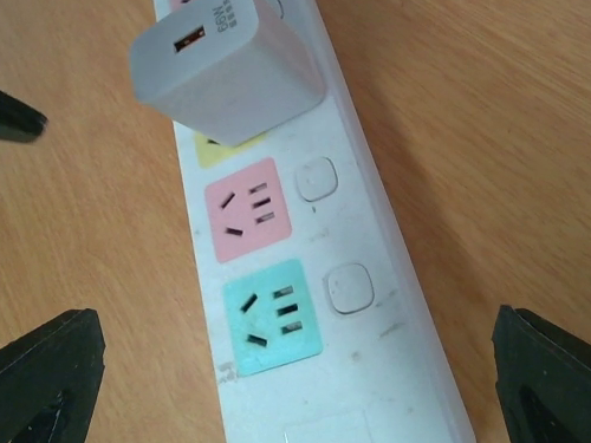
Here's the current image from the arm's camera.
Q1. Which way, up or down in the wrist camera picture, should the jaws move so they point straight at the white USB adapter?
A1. up

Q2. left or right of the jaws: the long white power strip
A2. right

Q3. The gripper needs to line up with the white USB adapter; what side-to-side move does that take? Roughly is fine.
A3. left by 1 in

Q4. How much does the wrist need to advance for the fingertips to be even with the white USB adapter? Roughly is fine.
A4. 3 in

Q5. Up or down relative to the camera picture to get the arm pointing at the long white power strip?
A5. down

